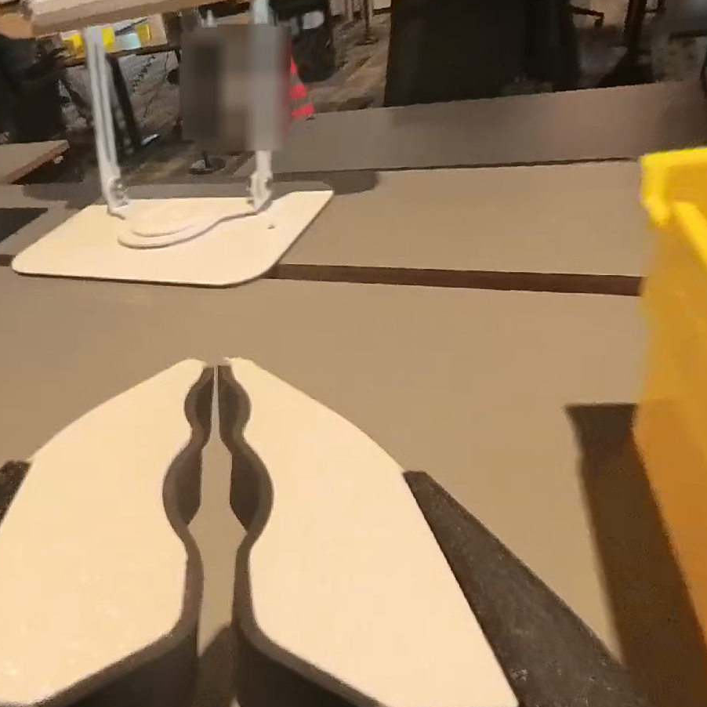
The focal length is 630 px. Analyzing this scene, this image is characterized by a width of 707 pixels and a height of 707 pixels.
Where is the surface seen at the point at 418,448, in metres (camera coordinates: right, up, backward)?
(0.022, -0.040, -0.268)

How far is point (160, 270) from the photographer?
0.424 metres

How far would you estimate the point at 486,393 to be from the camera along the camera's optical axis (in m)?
0.296

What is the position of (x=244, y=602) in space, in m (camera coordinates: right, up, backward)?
(-0.013, -0.029, -0.069)

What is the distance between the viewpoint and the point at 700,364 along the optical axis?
18.4cm

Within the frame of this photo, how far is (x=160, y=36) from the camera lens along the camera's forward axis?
4.203 m

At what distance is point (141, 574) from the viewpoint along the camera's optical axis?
0.070 meters

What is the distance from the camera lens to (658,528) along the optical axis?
0.762ft

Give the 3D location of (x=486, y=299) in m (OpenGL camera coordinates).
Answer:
(0.063, 0.026, -0.361)

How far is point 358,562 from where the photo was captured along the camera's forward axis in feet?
0.255

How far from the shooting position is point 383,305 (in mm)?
366

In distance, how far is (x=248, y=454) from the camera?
94mm
